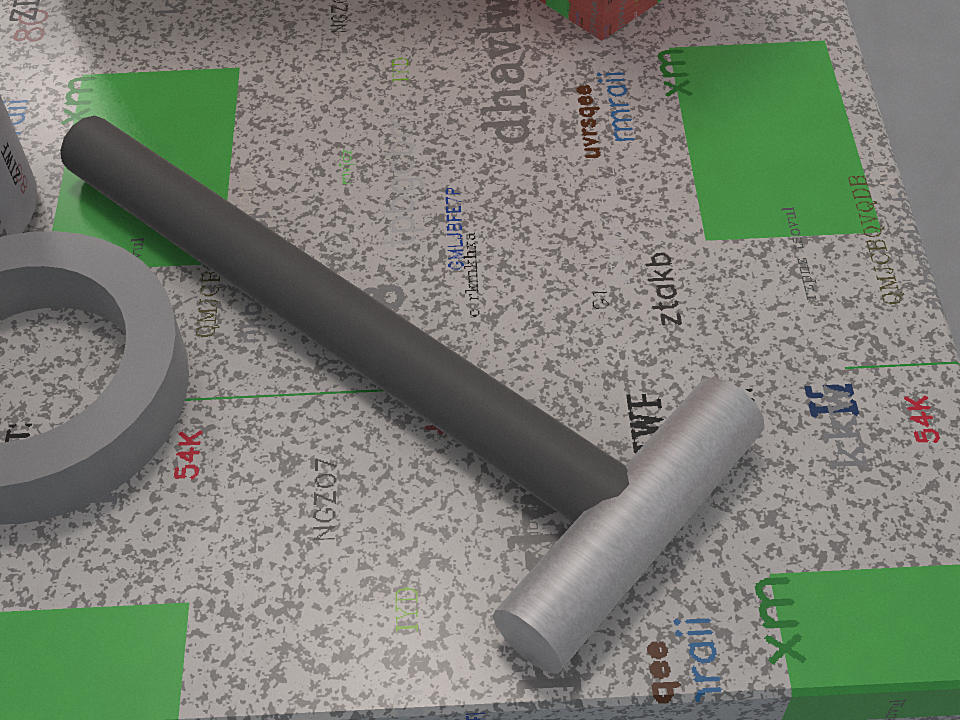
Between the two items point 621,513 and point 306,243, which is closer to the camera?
point 621,513

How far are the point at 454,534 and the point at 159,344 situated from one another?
0.121 metres

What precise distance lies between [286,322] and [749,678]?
0.204 meters

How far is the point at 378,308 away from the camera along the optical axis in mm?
467

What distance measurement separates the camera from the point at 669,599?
42.5cm

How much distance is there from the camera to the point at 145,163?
0.510 metres

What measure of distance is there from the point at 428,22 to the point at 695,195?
15.2 centimetres

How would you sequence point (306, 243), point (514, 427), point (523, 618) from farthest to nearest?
point (306, 243), point (514, 427), point (523, 618)

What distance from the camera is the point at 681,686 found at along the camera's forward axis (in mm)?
407

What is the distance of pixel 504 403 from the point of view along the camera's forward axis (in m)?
0.440

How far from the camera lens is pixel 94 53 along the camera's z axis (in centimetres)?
58.7

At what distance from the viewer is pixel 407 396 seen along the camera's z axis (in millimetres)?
454

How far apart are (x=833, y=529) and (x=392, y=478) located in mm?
147

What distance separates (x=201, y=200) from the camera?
498 mm

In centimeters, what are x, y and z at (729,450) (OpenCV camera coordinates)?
(8.1, 2.9, 43.3)

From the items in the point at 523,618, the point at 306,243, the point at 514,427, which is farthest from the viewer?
the point at 306,243

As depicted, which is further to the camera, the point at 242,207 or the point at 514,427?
the point at 242,207

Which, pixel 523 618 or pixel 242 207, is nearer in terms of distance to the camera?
pixel 523 618

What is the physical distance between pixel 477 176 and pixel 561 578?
7.74 inches

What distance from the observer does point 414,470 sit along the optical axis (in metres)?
0.455

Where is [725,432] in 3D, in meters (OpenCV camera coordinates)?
(0.080, 0.023, 0.433)

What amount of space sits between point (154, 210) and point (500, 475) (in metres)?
0.168

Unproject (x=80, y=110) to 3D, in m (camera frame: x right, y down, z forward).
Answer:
(-0.169, -0.106, 0.565)
